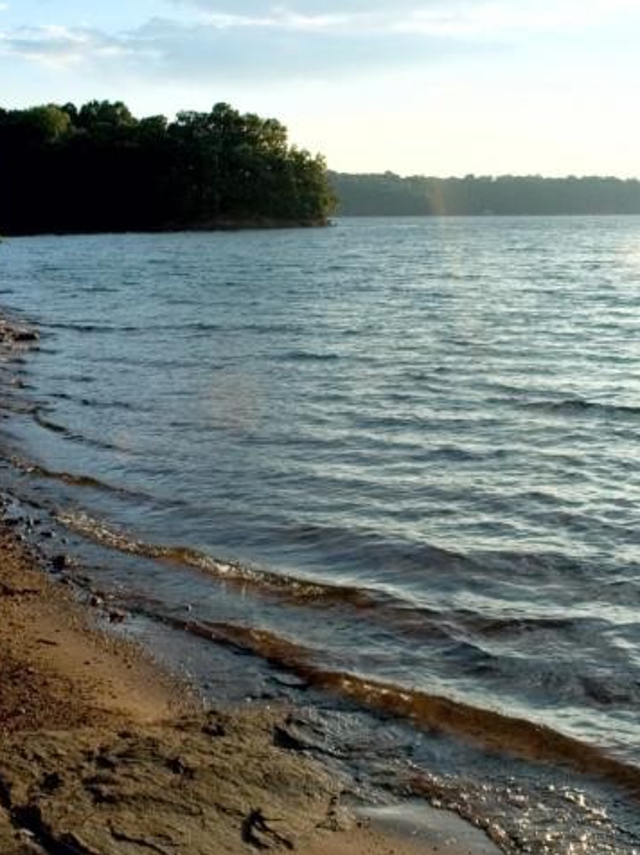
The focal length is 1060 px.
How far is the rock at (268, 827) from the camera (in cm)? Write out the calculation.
Endpoints: (242, 822), (295, 843)
Physical size ≈ 27.4 cm
Size in pixels = √((295 - 242)² + (843 - 822)²) = 57 px
Depth = focal length · physical size / size in pixels = 1060 · 27.4 / 57 = 509.5 cm
